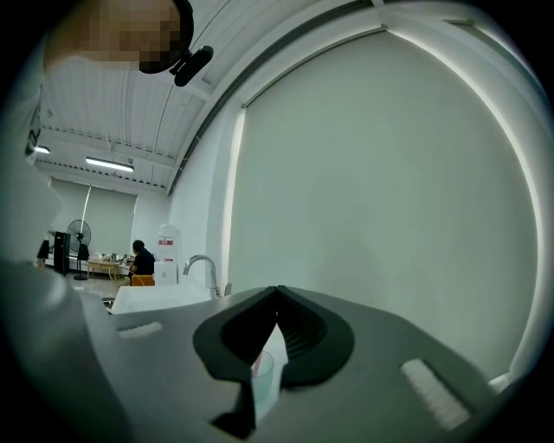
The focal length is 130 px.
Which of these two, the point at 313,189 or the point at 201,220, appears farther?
the point at 201,220

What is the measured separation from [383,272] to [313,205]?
338mm

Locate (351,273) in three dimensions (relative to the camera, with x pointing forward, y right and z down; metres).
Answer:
(0.376, 0.238, 0.171)

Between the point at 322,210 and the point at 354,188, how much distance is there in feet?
0.462

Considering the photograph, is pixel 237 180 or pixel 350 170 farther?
pixel 237 180

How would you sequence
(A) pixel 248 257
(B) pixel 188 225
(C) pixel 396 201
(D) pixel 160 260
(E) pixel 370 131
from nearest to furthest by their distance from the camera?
(C) pixel 396 201
(E) pixel 370 131
(A) pixel 248 257
(B) pixel 188 225
(D) pixel 160 260

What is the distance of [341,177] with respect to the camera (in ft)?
1.464

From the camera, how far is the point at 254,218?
2.394ft

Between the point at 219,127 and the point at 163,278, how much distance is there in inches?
70.45

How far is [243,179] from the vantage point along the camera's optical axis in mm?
877

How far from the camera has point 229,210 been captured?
3.005 ft

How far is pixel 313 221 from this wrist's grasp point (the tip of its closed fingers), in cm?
41.8

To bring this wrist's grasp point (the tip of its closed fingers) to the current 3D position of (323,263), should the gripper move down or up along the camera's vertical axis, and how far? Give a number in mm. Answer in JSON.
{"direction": "down", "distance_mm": 99}

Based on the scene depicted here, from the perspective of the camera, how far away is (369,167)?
0.383 meters

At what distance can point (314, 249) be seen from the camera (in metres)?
0.475

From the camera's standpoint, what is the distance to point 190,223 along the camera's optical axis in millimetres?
1103

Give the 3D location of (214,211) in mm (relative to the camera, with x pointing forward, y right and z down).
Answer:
(826, -428, -64)

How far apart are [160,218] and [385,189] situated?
4.959 metres

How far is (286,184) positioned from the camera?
61.3 centimetres

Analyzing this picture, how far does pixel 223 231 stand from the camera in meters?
0.858

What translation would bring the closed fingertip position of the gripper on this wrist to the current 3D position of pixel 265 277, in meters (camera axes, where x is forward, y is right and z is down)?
(0.502, -0.056, 0.221)

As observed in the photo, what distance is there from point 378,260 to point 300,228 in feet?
0.993

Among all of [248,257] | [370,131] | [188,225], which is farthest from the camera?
[188,225]

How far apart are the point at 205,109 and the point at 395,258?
211.2cm

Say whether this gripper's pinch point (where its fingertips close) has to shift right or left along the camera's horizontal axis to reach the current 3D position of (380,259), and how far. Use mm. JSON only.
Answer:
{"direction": "right", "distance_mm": 315}

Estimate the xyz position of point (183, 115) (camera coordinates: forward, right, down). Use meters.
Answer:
(1.339, -1.364, -1.532)

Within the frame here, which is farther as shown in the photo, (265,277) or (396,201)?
(265,277)
